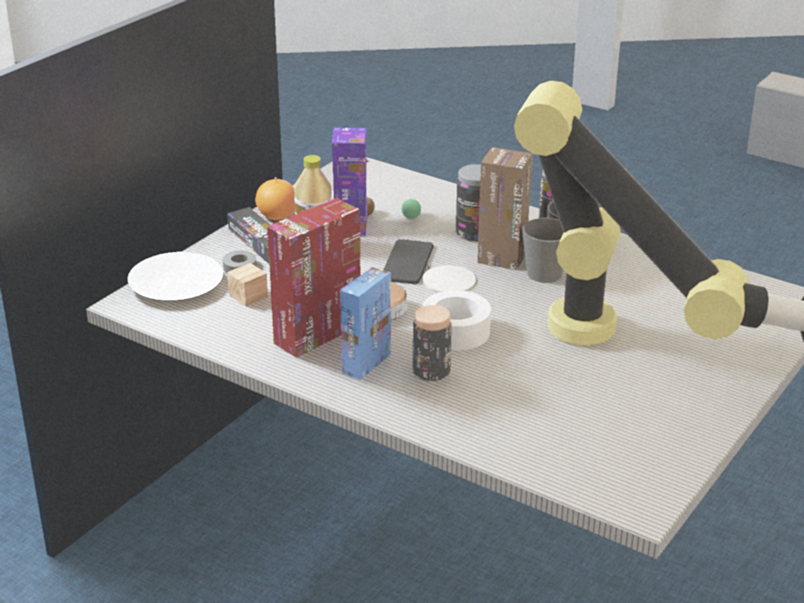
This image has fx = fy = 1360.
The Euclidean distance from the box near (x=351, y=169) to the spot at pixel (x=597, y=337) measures 0.58 m.
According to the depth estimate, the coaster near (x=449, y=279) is 2.47 m from the camera.
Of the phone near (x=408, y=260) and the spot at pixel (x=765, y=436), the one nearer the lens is the phone near (x=408, y=260).
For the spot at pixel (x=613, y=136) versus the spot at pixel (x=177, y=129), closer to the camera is the spot at pixel (x=177, y=129).
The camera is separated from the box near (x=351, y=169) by 2.55 m.
